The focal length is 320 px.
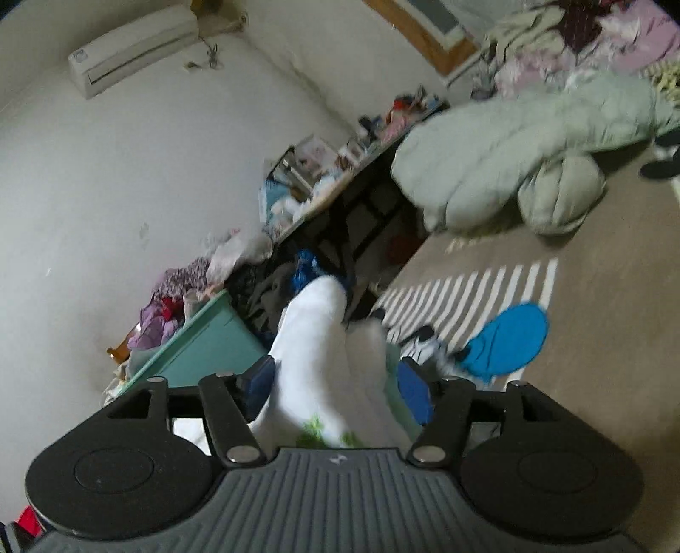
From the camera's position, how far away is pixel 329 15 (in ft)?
4.113

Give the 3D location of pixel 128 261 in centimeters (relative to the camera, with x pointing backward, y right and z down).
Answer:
(-120.0, -93.9, -11.7)

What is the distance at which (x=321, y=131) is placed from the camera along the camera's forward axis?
1740 mm

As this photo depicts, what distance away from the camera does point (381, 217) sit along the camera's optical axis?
1.701m

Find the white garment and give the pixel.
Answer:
(318, 340)

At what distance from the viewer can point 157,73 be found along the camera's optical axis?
133.4 cm

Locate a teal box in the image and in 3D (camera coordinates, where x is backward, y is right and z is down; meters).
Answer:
[199, 345], at (-0.853, -0.401, 0.167)

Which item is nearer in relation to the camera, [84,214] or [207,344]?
[207,344]

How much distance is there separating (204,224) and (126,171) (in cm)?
52.5

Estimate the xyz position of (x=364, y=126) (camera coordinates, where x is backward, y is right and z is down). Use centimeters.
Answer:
(-169.8, 16.2, -95.4)

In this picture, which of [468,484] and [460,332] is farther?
[460,332]

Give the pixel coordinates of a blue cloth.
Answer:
(505, 340)

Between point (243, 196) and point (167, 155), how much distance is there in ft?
1.548

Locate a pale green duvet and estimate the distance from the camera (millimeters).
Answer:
(510, 158), 328 millimeters

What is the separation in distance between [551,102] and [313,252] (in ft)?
3.097

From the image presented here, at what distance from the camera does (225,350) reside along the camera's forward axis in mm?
884

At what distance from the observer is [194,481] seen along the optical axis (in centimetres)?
4.5

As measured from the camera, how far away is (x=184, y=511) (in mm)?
37

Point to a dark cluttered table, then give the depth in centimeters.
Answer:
(340, 179), 93.4 centimeters

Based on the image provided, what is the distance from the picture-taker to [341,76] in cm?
156.3

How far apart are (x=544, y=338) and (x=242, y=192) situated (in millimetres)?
1489

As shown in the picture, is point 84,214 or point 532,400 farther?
point 84,214
